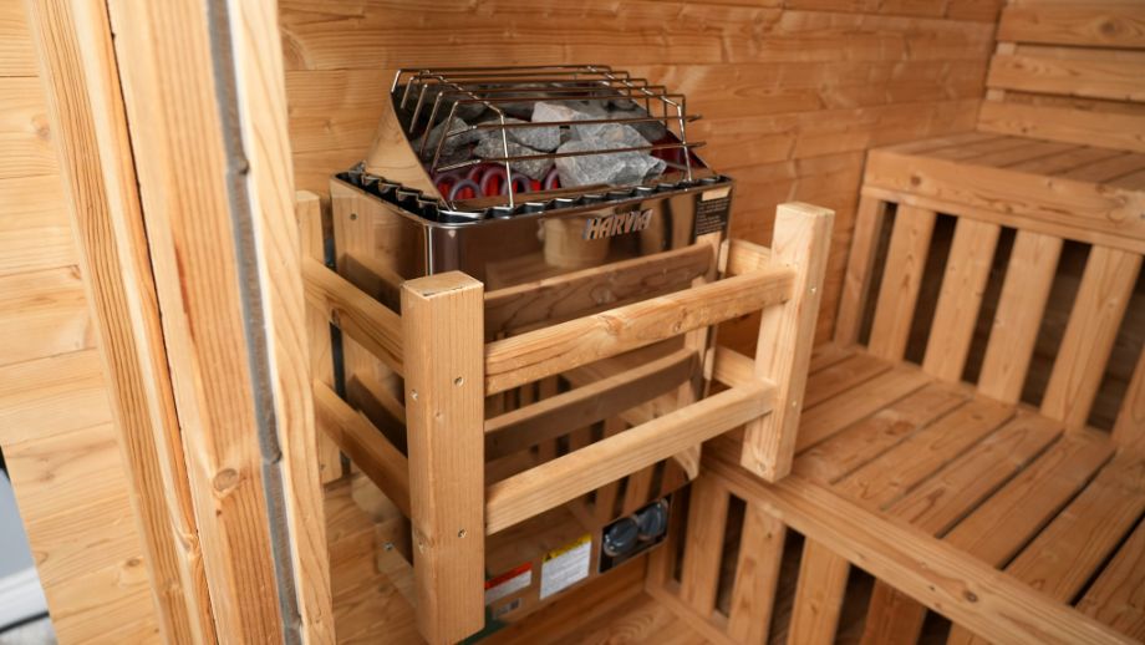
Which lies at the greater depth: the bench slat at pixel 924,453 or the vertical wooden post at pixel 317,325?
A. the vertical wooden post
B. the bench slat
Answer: B
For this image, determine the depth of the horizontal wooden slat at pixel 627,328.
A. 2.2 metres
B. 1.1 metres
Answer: B
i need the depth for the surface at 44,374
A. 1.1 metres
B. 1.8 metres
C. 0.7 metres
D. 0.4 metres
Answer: A
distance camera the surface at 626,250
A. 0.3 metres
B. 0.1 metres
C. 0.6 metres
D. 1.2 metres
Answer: D
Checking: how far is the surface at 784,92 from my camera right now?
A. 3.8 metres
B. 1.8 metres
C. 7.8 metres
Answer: B
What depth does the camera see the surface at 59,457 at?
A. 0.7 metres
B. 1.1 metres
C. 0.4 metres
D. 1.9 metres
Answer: B
